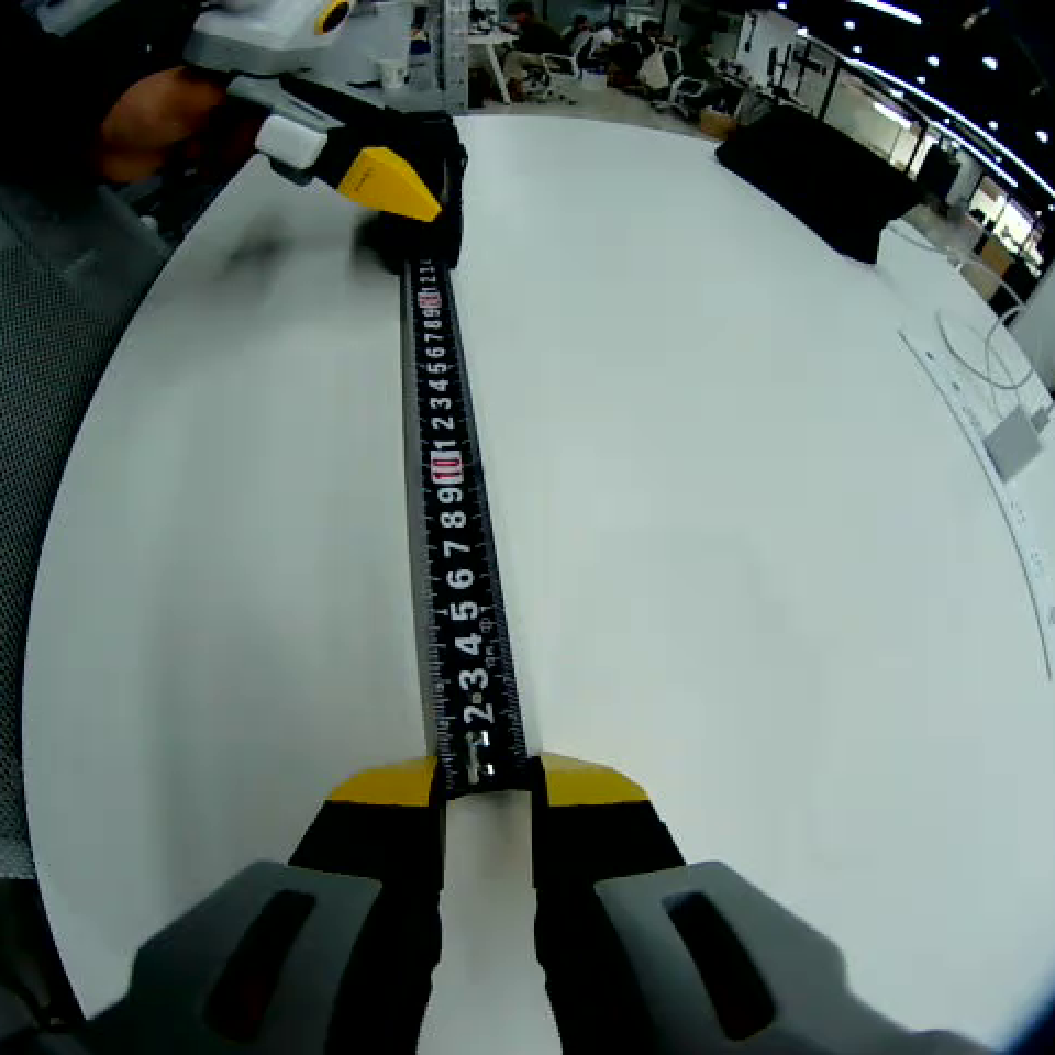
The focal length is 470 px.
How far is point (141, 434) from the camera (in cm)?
18.2
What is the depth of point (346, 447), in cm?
17.3
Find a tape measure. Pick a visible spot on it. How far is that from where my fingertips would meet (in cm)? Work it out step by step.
Where the fingertips would meet: pixel (487, 753), depth ≈ 12.5 cm
Tape measure: pixel (462, 627), depth ≈ 13.0 cm
Ahead = object depth - fingertip depth = 13.0 - 12.5 = 0.5 cm
Right of the fingertips ≈ -0.7 cm
Down from the fingertips ≈ -3.7 cm
Distance = √(ahead² + right² + down²) = √(0.5² + (-0.7)² + (-3.7)²) = 3.8 cm
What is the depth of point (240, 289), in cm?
22.9
